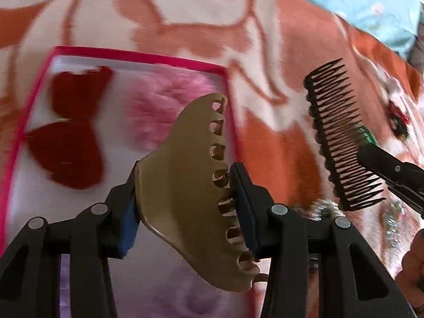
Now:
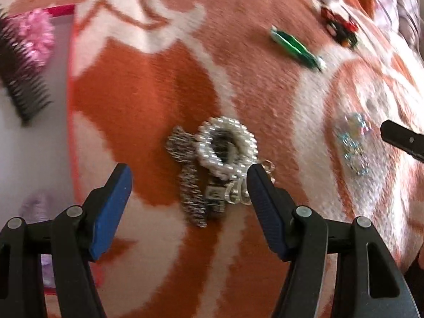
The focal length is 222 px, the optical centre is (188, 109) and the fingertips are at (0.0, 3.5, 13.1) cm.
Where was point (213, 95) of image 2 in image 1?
[319, 179]
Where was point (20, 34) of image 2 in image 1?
[180, 91]
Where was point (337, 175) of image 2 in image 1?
[382, 246]
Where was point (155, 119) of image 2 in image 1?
[284, 196]
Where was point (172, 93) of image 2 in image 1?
[293, 173]
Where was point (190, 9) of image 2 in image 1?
[302, 90]
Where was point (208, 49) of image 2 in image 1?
[316, 135]
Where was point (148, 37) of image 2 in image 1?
[273, 113]
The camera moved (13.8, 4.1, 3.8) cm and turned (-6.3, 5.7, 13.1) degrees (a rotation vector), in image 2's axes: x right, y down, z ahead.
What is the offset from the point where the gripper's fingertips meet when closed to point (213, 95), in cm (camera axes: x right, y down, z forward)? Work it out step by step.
In image 1: (319, 179)
Lens distortion: too large to triangulate
Estimated depth ≈ 23.6 cm
Right of the camera = (x - centre x) × depth / focal length = (213 - 188) × 23.6 / 222 = 2.7 cm
Down from the camera = (y - centre y) × depth / focal length = (95 - 109) × 23.6 / 222 = -1.5 cm
Offset = (right, down, depth) - fingertips = (2.7, -1.5, 23.6) - (0.0, 3.5, 13.1) = (2.7, -5.0, 10.5) cm
Between the fingers? no
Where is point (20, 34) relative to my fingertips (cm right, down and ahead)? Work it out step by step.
In image 1: (180, 91)
Lens distortion: too large to triangulate
Estimated depth ≈ 16.8 cm
Right of the camera ≈ -17.1 cm
Down from the camera ≈ -7.7 cm
Offset = (right, down, depth) - fingertips = (-17.1, -7.7, 16.8) - (0.0, 3.5, 13.1) = (-17.1, -11.2, 3.7) cm
Between the fingers? no
